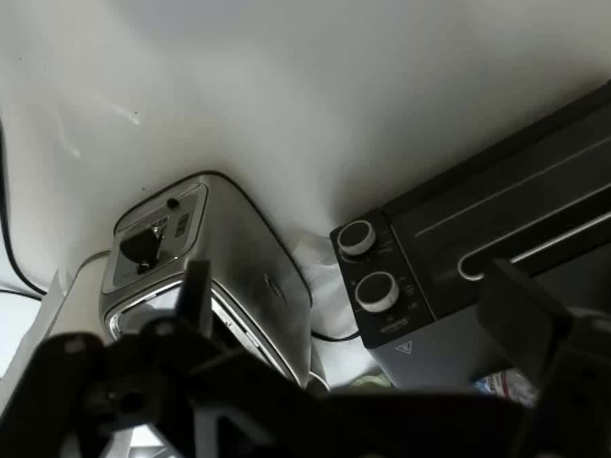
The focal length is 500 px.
Question: What's the minimum gripper opening that fits around the knob located at (x=378, y=289)? Answer in a sentence.
Answer: I'd say 4.4 cm.

Question: Tell me the distance from the viewpoint to the knob located at (x=378, y=289). Answer in a sentence.
Answer: The depth is 50.7 cm.

